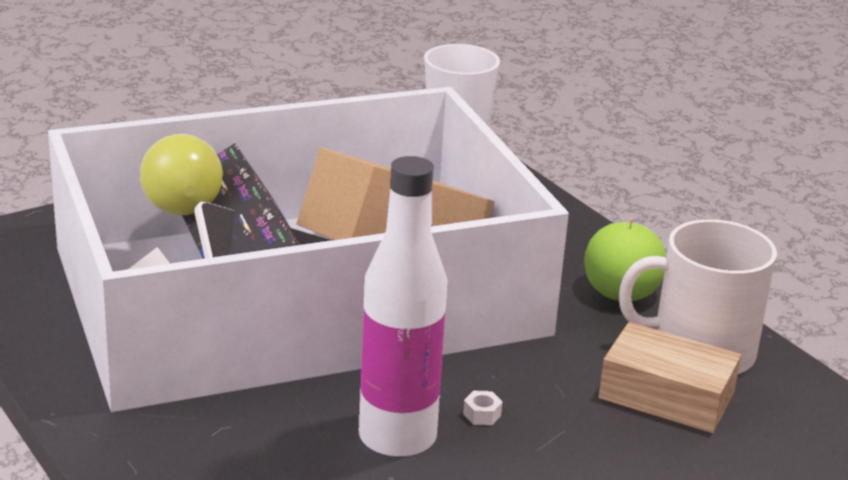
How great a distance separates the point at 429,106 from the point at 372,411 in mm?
402

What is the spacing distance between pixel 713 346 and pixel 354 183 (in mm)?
322

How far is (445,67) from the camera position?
1.561 metres

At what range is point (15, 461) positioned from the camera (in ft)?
7.677

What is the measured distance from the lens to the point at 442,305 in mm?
1080

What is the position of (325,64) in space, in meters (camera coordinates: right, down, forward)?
(-0.248, -0.442, 3.760)

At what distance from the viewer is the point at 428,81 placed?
1521mm

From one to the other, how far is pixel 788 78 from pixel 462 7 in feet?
3.016

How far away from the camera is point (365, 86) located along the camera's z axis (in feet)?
11.993

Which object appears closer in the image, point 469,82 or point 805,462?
point 805,462

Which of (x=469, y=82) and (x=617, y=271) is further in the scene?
(x=469, y=82)

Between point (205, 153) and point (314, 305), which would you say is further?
point (205, 153)

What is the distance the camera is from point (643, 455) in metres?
1.143

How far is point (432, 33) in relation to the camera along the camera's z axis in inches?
156.59

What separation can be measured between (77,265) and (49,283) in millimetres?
90

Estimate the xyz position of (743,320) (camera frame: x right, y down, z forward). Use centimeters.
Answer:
(26.1, 6.6, 121.6)

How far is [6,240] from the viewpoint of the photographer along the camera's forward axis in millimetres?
1372

